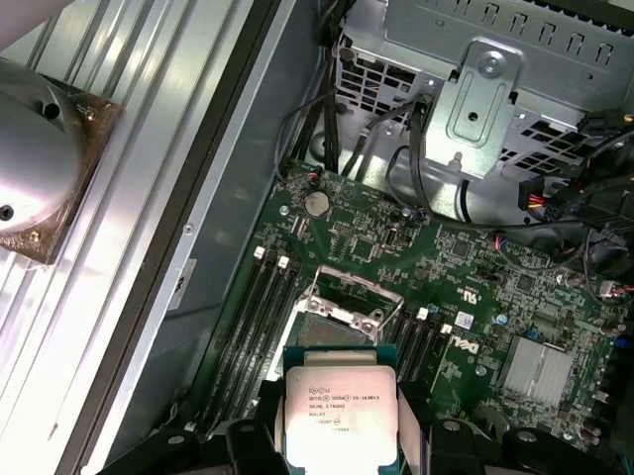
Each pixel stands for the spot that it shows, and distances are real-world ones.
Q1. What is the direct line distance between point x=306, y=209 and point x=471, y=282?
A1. Around 5.8 inches

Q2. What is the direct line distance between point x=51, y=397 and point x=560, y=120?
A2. Around 18.0 inches

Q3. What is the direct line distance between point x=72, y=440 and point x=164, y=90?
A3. Around 11.8 inches

